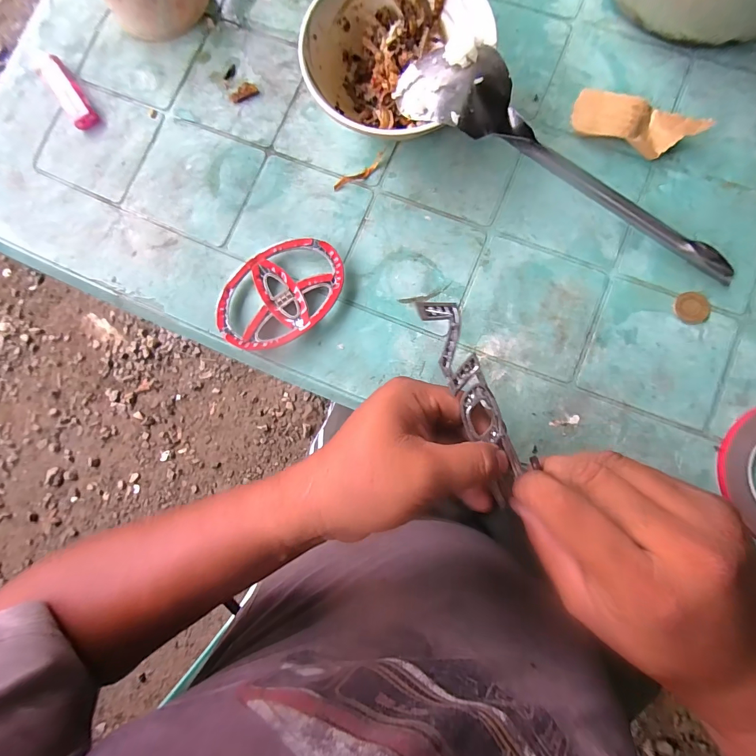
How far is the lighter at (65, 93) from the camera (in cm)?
33.9
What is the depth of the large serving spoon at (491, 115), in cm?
28.8
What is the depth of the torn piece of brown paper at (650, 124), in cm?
30.4
